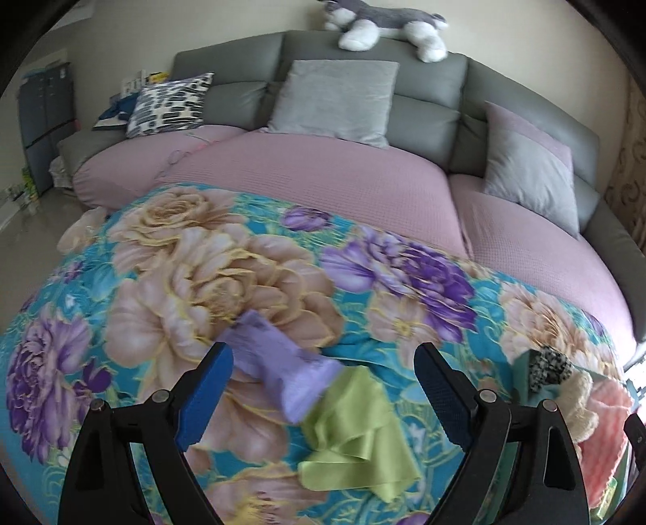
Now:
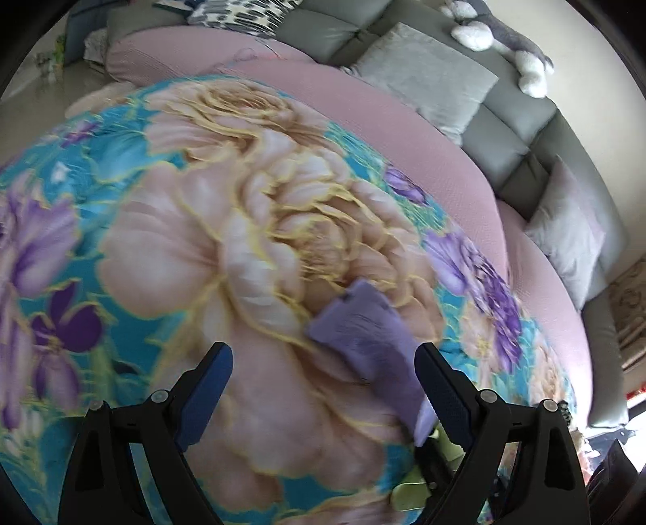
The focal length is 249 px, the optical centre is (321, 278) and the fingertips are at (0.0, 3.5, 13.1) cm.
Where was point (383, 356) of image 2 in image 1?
[258, 360]
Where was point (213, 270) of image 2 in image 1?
[162, 334]
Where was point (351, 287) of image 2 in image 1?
[241, 318]
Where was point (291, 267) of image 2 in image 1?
[203, 318]
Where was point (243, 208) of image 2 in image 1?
[173, 292]
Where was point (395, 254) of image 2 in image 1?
[286, 282]
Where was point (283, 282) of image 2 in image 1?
[198, 329]
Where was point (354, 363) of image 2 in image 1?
[243, 368]
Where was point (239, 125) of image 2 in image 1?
[167, 234]
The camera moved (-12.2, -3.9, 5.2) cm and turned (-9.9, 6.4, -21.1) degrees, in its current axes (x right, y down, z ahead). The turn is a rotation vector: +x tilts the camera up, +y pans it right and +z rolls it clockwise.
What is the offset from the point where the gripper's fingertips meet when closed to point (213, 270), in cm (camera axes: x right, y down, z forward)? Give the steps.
In image 1: (162, 334)
Lens distortion: too large to triangulate
Depth ~ 13.6 cm
Right of the camera ~ -6.4 cm
Down from the camera ~ -0.5 cm
Offset = (right, down, depth) - fingertips = (-6.4, -0.5, 13.6) - (0.0, 3.5, 13.1) = (-6.4, -4.0, 0.5) cm
Would the fingertips close on that exact spot? no
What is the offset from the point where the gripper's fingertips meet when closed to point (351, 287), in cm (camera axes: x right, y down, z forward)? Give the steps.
In image 1: (241, 318)
Lens distortion: small
Without the rotation = (241, 318) rotated by (9.9, -6.4, 21.1) degrees = (208, 238)
Parallax in x = 208 - 351 = -143 px
Pixels from centre = 208 - 321 = -113 px
Depth = (focal length * move right - pixels from centre * move ahead) / parallax = (249 * (-12.2) - (-113) * 5.2) / (-143) = (-3037.8 - (-587.6)) / (-143) = -2450.2 / (-143) = 17.1 cm
Right of the camera = (x - centre x) * depth / focal length = (351 - 321) * 17.1 / 249 = 2.1 cm
Down from the camera = (y - centre y) * depth / focal length = (287 - 278) * 17.1 / 249 = 0.6 cm
Offset = (right, down, depth) - fingertips = (2.1, 0.6, 17.1) - (0.0, 3.5, 13.1) = (2.1, -2.9, 4.0) cm
Would the fingertips close on that exact spot? no
